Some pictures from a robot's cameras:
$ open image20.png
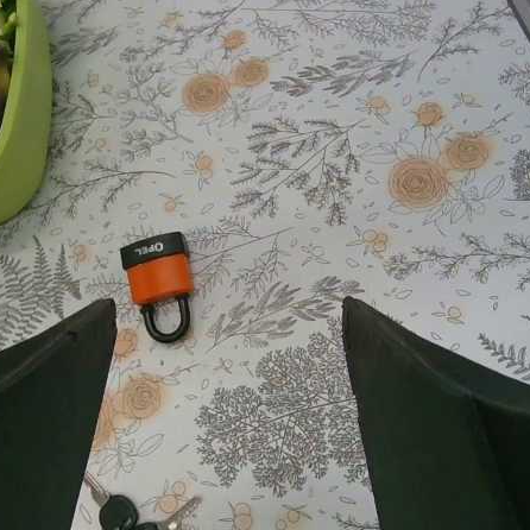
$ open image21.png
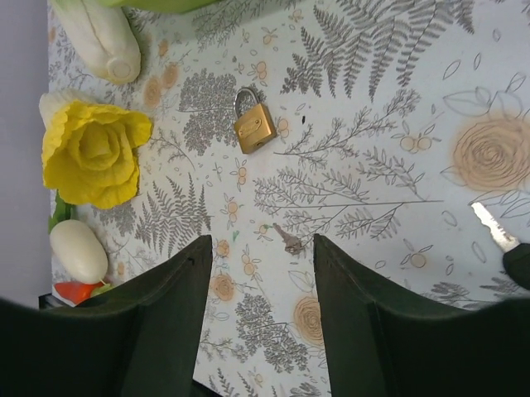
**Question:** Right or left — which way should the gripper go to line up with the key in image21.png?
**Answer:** right

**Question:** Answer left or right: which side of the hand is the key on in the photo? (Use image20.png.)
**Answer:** left

